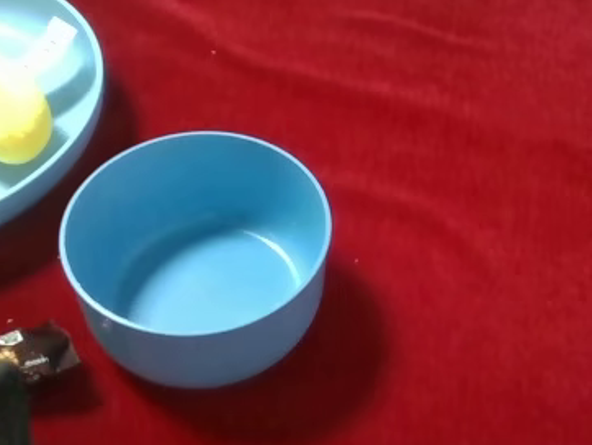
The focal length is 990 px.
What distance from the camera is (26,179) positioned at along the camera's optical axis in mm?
467

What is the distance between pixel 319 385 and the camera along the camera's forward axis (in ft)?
1.43

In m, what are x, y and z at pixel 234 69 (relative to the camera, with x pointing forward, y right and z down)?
(0.575, -0.035, -0.088)

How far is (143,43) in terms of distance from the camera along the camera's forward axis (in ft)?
1.94

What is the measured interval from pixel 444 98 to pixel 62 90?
20.8 centimetres

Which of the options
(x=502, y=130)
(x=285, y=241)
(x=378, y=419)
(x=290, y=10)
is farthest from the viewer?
(x=290, y=10)

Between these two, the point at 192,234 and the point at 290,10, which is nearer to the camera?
the point at 192,234

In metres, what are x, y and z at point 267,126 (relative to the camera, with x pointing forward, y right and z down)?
(0.543, -0.016, -0.052)

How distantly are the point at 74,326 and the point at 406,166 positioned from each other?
185mm

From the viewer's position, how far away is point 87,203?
0.44 metres

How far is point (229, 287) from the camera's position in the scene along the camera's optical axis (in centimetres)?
46.6

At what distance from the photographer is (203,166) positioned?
467 mm

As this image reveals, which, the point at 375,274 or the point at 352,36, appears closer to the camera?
the point at 375,274

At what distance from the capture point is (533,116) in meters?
0.55

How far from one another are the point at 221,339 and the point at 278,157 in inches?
3.86

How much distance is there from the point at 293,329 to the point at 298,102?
0.18 metres

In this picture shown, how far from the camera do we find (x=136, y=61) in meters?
0.58

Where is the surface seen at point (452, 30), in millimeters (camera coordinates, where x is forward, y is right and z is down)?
(599, 95, -118)

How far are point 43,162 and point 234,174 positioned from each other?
0.10 m

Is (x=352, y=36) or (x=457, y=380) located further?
(x=352, y=36)

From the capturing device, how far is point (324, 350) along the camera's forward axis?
448 millimetres

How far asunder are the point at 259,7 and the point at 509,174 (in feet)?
0.65

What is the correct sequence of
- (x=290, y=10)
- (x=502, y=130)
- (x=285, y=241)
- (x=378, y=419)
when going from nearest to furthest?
(x=378, y=419)
(x=285, y=241)
(x=502, y=130)
(x=290, y=10)
